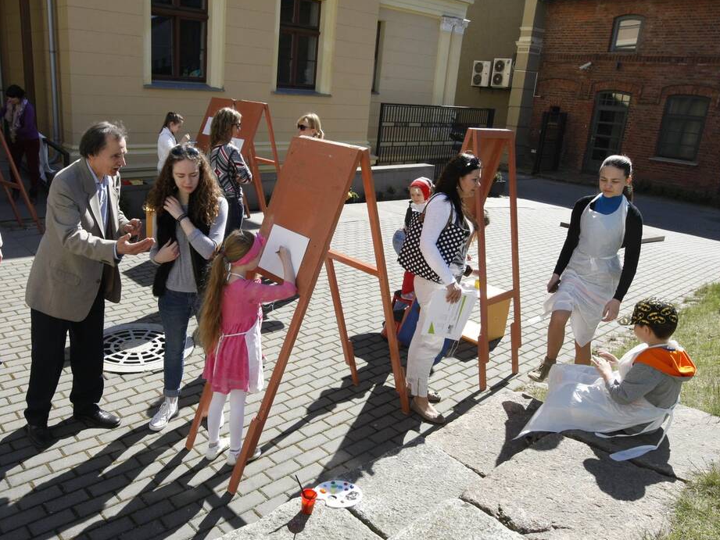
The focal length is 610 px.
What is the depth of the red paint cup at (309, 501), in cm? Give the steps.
Edge pixels: (309, 487), (309, 515)
Real span: about 14.0 cm
Apparent span = 515 - 487 = 28 px
Distance = focal length * real span / apparent span = 610 * 14.0 / 28 = 305.0 cm
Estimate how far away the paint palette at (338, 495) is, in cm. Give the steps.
Edge pixels: (314, 489), (362, 491)
Real span: about 26.4 cm
Apparent span = sqrt((362 - 314)^2 + (491 - 489)^2) = 48 px
Distance = focal length * real span / apparent span = 610 * 26.4 / 48 = 335.5 cm
